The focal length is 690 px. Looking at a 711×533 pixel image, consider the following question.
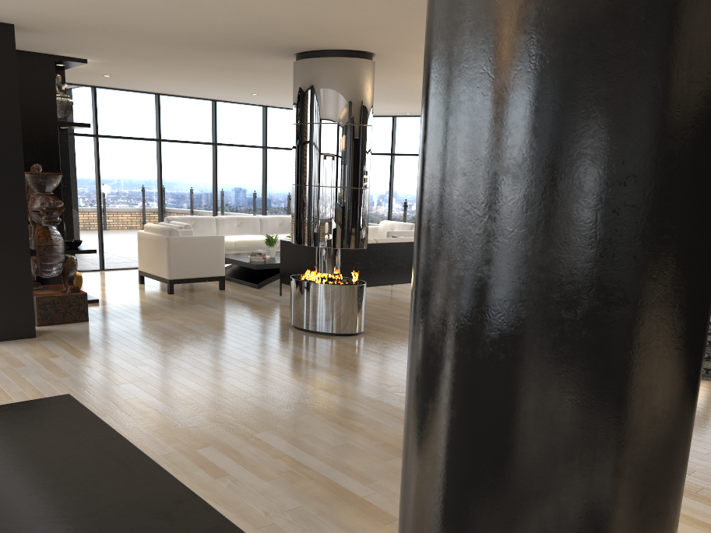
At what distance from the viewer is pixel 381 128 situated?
13.5 m

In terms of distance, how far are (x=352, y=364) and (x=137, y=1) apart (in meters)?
3.21

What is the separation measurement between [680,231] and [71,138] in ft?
33.2

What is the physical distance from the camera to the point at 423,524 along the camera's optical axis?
2.06m

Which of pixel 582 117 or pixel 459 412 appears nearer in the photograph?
pixel 582 117

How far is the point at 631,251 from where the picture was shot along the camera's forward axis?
70.3 inches

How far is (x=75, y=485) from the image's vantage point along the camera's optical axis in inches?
44.9

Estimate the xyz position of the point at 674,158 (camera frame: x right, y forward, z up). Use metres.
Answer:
(0.81, 1.77, 0.27)

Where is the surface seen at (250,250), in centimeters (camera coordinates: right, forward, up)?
(-173, 1145, 25)

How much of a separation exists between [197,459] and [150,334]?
3.16 metres

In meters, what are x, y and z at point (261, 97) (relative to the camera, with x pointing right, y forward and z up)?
(-1.47, 11.12, 2.63)

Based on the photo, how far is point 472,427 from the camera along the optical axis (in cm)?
192

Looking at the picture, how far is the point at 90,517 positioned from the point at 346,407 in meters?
3.82

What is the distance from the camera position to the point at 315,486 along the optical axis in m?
3.52

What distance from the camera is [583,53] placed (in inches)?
68.2

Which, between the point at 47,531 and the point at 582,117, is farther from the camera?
the point at 582,117

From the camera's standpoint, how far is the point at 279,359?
19.7ft

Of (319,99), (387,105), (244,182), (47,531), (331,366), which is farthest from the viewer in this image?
(244,182)

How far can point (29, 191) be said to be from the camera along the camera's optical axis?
7.27m

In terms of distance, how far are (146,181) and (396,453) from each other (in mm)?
8408

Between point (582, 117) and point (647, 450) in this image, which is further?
point (647, 450)

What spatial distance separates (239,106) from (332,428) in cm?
879

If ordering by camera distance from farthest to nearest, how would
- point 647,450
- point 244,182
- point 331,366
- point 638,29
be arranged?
point 244,182, point 331,366, point 647,450, point 638,29
